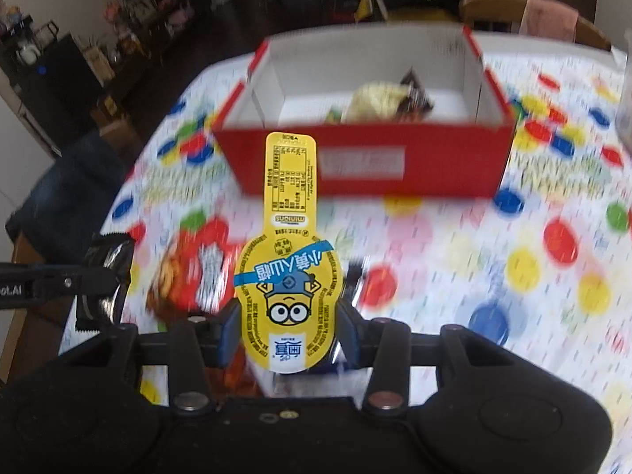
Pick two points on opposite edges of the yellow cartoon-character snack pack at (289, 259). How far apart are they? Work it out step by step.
Physical size ≈ 11.1 cm
Endpoints: (278, 373), (303, 135)
Size in the image = √((303 − 278)² + (373 − 135)²) = 239 px
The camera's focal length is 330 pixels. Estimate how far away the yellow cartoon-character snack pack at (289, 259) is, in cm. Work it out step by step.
Depth = focal length × physical size ÷ size in the image = 330 × 11.1 ÷ 239 = 15.3 cm
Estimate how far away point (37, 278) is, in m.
0.132
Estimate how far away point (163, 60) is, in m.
2.889
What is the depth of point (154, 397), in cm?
27.3
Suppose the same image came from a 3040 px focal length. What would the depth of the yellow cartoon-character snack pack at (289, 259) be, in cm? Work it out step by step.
Depth = focal length × physical size ÷ size in the image = 3040 × 11.1 ÷ 239 = 141.2 cm
